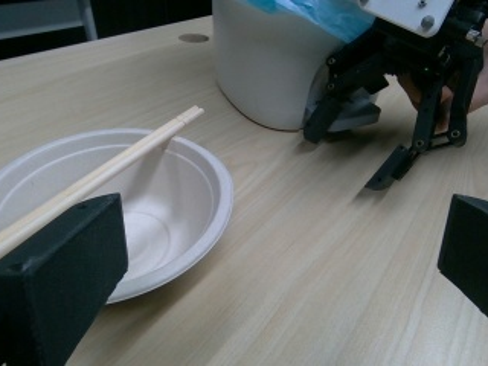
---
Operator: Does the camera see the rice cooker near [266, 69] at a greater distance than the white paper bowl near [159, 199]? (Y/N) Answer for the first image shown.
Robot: Y.
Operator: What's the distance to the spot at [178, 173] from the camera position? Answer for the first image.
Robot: Its depth is about 0.227 metres.
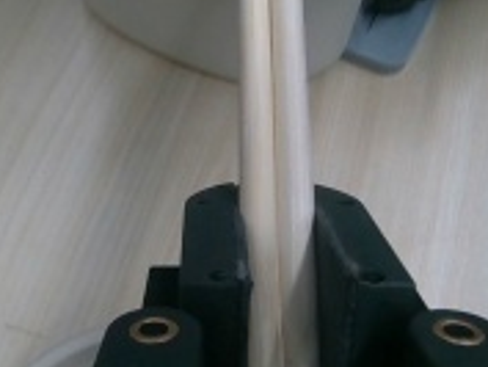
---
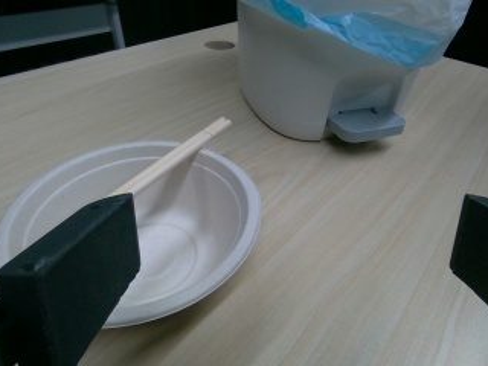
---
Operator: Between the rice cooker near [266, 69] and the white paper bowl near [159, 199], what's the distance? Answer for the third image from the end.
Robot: approx 0.158 metres
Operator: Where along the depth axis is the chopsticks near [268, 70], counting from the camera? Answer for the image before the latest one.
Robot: 0.109 metres or so.
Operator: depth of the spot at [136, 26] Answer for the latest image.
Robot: I'd estimate 2.069 metres.
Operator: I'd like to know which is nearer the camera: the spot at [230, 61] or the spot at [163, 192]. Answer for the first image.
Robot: Pretty sure it's the spot at [163, 192].
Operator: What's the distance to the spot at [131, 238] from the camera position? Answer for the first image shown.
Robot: I'd estimate 0.216 metres.
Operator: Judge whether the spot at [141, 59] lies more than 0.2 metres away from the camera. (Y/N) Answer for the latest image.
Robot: Y.
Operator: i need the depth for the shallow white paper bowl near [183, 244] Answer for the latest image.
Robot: Its depth is about 0.222 metres.
